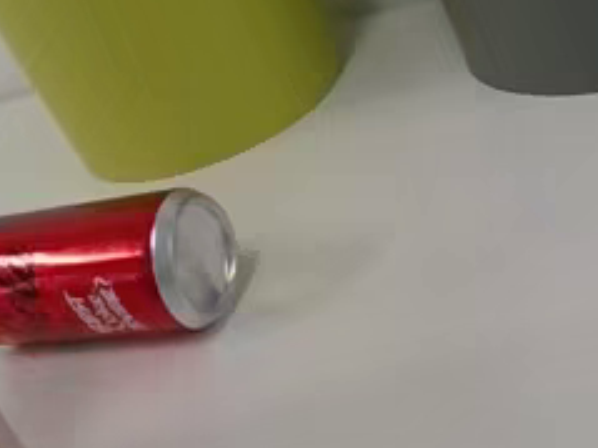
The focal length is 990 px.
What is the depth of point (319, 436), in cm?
29.8
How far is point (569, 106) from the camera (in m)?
0.426
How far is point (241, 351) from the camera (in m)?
0.349
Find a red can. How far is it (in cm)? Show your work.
Position in the image: (178, 259)
Edges: (86, 203), (98, 335)
Size in pixels = √((98 − 86)² + (335 − 203)²) = 133 px
Actual size ≈ 4.9 cm
Depth = focal length × actual size ÷ size in pixels = 990 × 4.9 ÷ 133 = 36.5 cm
